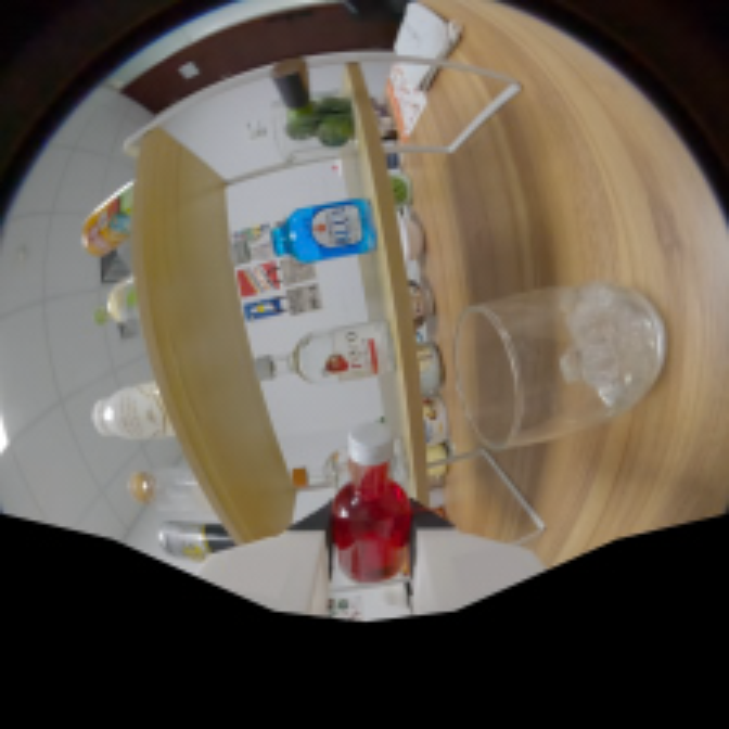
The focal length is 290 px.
If I'm looking through this camera, how far away is the red label @ (340,362)?
A. 702 millimetres B. 95 millimetres C. 360 millimetres D. 185 millimetres
D. 185 millimetres
Find the real distance, not the image one, between pixel (453,558) and the red label @ (340,362).
A. 137 millimetres B. 67 millimetres C. 96 millimetres D. 197 millimetres
A. 137 millimetres
Tell me the distance from the camera to pixel (532,525).
A. 412 millimetres B. 900 millimetres C. 278 millimetres D. 609 millimetres
C. 278 millimetres
In terms of depth, which comes first from the camera: the wooden tabletop @ (554,180) or pixel (431,229)?
A. the wooden tabletop @ (554,180) B. pixel (431,229)
A. the wooden tabletop @ (554,180)
what depth is pixel (421,239) at
A. 372 millimetres B. 541 millimetres
B. 541 millimetres
the depth at the blue-tinted bottle @ (327,232)?
A. 160 millimetres B. 88 millimetres
A. 160 millimetres
